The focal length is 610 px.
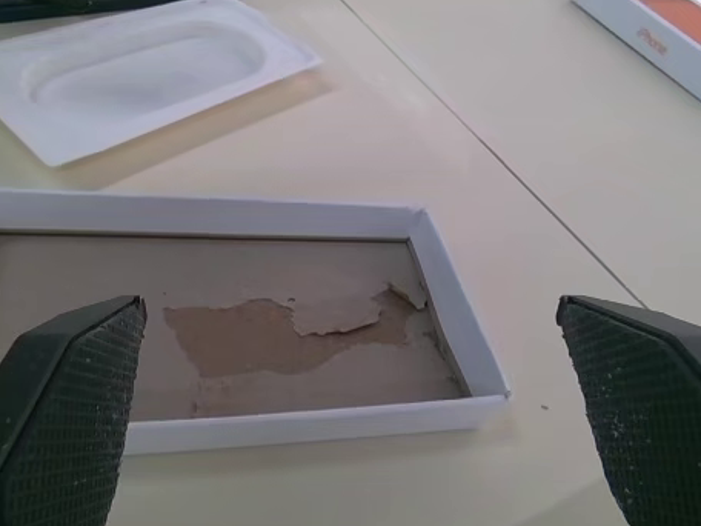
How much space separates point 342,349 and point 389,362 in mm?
19

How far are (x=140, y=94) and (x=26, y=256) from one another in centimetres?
11.7

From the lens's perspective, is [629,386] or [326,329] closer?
[629,386]

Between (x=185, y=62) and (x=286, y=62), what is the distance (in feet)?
0.199

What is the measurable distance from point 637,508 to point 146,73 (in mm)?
301

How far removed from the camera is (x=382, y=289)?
0.841ft

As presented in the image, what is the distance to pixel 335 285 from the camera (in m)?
0.250

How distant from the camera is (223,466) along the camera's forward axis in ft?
0.605

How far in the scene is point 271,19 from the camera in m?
0.395

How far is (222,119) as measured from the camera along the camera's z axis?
30.7 cm

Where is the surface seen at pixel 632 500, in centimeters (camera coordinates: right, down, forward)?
(3.7, 3.2, 8.3)

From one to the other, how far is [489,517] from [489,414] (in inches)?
1.40

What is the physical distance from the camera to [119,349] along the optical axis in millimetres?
86

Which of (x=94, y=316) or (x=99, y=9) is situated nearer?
(x=94, y=316)

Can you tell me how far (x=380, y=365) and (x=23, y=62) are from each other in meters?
0.224

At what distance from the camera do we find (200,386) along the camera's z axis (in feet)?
0.657

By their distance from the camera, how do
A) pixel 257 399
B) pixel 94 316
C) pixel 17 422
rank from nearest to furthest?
pixel 17 422 < pixel 94 316 < pixel 257 399

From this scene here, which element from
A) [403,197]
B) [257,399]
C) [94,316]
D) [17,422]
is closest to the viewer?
[17,422]

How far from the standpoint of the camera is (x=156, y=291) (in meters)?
0.222

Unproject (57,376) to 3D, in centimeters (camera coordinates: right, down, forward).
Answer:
(-3.3, 1.3, 6.6)

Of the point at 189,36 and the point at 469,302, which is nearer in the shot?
the point at 469,302

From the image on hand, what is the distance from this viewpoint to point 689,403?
72 mm

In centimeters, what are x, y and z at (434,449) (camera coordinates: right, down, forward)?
(2.9, 6.4, 21.2)
